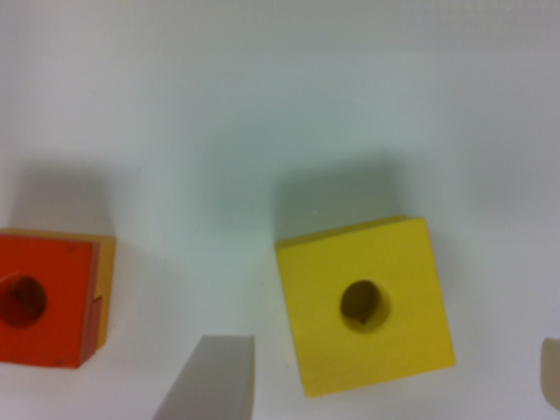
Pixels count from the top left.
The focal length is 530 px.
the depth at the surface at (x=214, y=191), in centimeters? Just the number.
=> 20.2
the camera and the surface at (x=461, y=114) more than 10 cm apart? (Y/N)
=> Y
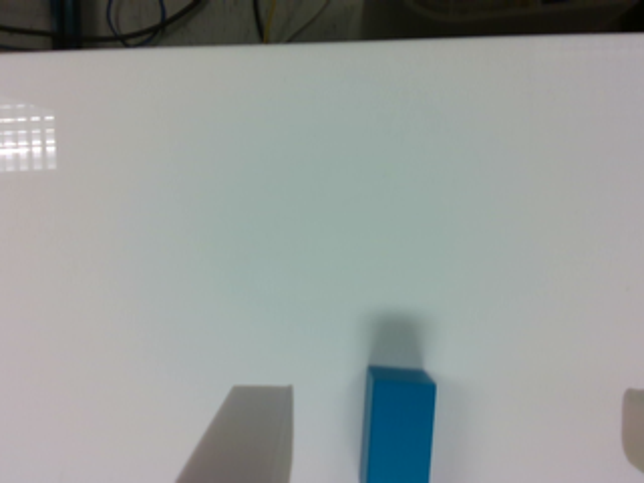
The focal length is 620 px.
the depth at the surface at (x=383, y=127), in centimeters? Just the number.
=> 30.6
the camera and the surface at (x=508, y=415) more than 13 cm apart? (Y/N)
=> Y
